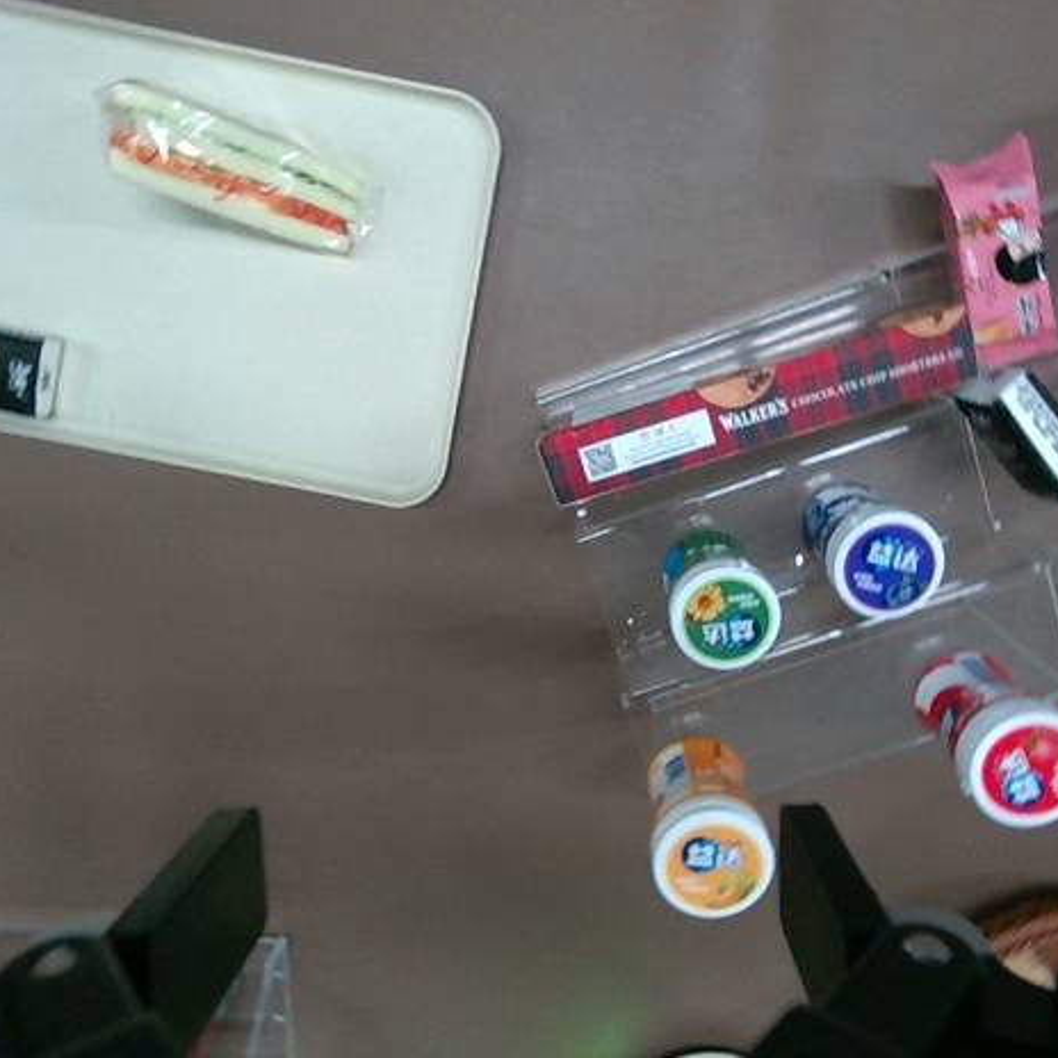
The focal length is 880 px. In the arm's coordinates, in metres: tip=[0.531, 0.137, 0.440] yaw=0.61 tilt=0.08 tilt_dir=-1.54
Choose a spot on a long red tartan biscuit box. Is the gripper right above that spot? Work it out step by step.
Long red tartan biscuit box: at (890, 363)
Spot straight below the gripper: (596, 489)
Offset right in the picture ~ 0.157 m
Offset up in the picture ~ 0.066 m
Picture right, in the arm's axes = (cos(yaw), sin(yaw)) = (cos(0.61), sin(0.61)) = (0.820, 0.573)
Picture up, in the arm's axes = (-sin(yaw), cos(yaw)) = (-0.573, 0.820)
Move = offset right * picture right + offset up * picture up = 0.157 * (0.820, 0.573) + 0.066 * (-0.573, 0.820) = (0.091, 0.144) m
Target = tip + move = (0.531, 0.137) + (0.091, 0.144) = (0.622, 0.281) m
Distance to move = sqrt(0.091**2 + 0.144**2) = 0.170 m
Lined up (within 0.02 m)? 0.170 >= 0.02, so no
